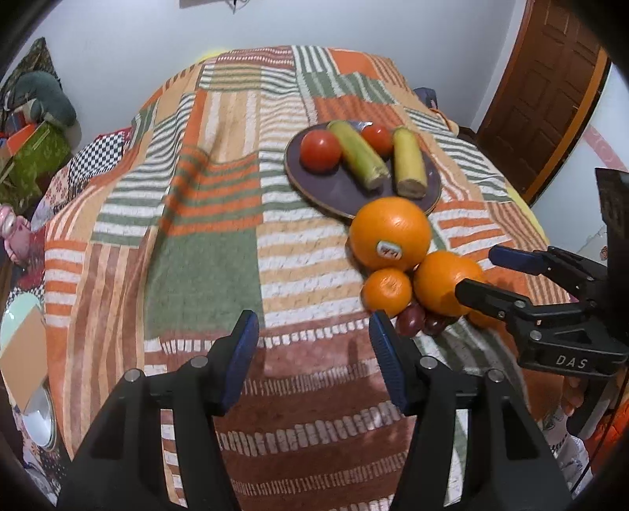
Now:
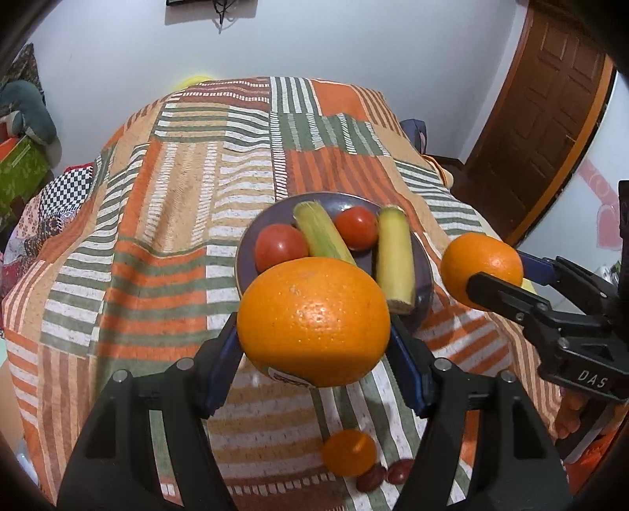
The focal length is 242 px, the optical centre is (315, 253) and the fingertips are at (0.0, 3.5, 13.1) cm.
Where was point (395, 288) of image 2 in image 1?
[409, 174]
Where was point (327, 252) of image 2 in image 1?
[357, 147]
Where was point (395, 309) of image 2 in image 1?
[411, 193]
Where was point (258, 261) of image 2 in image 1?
[303, 154]
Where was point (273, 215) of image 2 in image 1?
[311, 129]
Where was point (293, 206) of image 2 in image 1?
[326, 124]
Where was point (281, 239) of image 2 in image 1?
[322, 138]
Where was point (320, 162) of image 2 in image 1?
[343, 105]
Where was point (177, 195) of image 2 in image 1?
[226, 126]
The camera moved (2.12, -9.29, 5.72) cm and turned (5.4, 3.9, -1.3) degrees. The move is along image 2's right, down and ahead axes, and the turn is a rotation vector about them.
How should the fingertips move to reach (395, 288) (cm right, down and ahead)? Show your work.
Match in image 1: (409, 174)
Lens distortion: too large to triangulate
Depth by eye ≈ 19.8 cm
Right of the camera ≈ 6.8 cm
Down from the camera ≈ 3.0 cm
Offset = (right, down, depth) - fingertips = (6.8, 3.0, 19.8) - (0.0, 3.5, 13.1) = (6.8, -0.5, 6.7) cm
Between the fingers? no
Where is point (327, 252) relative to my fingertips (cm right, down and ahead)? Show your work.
Match in image 1: (357, 147)
Lens distortion: too large to triangulate
Depth by eye ≈ 20.8 cm
Right of the camera = (x - centre x) × depth / focal length = (327 - 315) × 20.8 / 242 = 1.0 cm
Down from the camera = (y - centre y) × depth / focal length = (252 - 253) × 20.8 / 242 = -0.1 cm
Offset = (right, down, depth) - fingertips = (1.0, -0.1, 20.8) - (0.0, 3.5, 13.1) = (1.0, -3.6, 7.7) cm
Between the fingers? no
